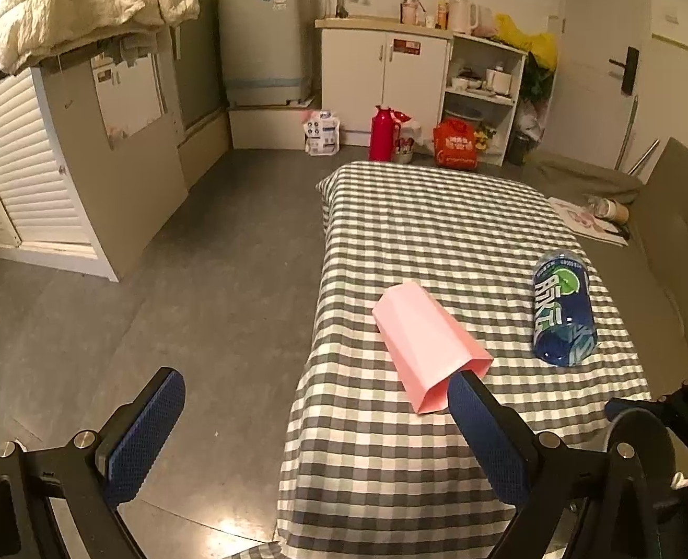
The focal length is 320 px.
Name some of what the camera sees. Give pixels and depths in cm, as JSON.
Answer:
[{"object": "pink cup", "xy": [429, 344], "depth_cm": 21.9}, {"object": "checked tabletop", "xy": [432, 216], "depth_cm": 43.4}]

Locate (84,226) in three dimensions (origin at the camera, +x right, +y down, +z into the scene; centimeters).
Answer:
(-85.6, -18.0, 80.2)

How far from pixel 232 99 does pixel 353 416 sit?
1937mm

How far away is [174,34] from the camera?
3.276ft

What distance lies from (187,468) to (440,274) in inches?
27.06

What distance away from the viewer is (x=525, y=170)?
987 mm

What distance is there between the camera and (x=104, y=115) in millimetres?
743

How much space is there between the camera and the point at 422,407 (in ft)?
0.746

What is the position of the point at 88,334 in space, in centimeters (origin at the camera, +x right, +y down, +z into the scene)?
(-84.2, 18.5, 80.7)

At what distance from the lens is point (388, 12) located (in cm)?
154.1

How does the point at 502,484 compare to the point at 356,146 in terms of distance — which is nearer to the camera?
the point at 502,484

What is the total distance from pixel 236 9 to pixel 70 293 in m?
1.636

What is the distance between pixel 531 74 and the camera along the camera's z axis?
1.462 meters

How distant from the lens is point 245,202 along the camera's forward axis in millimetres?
1376

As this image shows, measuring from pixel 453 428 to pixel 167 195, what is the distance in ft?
4.662

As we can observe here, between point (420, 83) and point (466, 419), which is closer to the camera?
point (466, 419)

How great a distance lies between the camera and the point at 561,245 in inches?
16.23

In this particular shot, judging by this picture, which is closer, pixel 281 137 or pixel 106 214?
pixel 106 214
